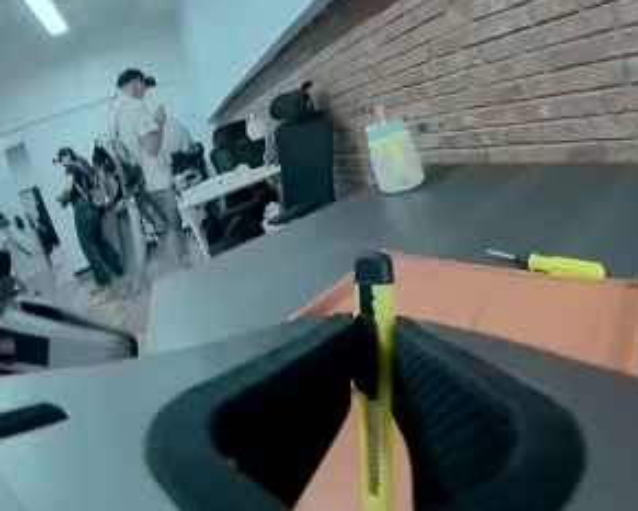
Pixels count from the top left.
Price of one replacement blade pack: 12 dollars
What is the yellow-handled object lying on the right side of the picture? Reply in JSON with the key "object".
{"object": "screwdriver"}
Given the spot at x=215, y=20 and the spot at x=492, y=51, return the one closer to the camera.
The spot at x=492, y=51.
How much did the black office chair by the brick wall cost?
The photo can't show what the chair cost, so I can't tell.
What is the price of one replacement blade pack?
12 dollars
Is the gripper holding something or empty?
Holding something
